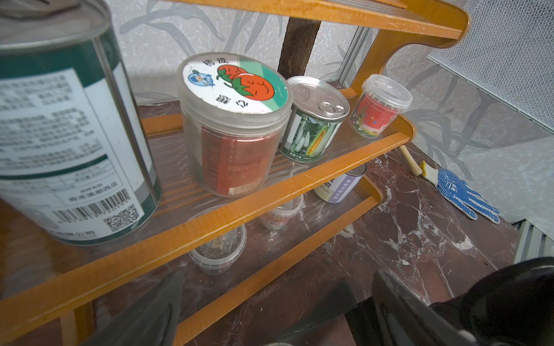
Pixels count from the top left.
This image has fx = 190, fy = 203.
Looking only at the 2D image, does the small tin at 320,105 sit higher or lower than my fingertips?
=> higher
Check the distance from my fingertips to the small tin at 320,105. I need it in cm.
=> approximately 16.8 centimetres
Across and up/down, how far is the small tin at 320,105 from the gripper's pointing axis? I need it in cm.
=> 4.7 centimetres right; 5.5 centimetres up
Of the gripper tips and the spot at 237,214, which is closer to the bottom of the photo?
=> the gripper tips
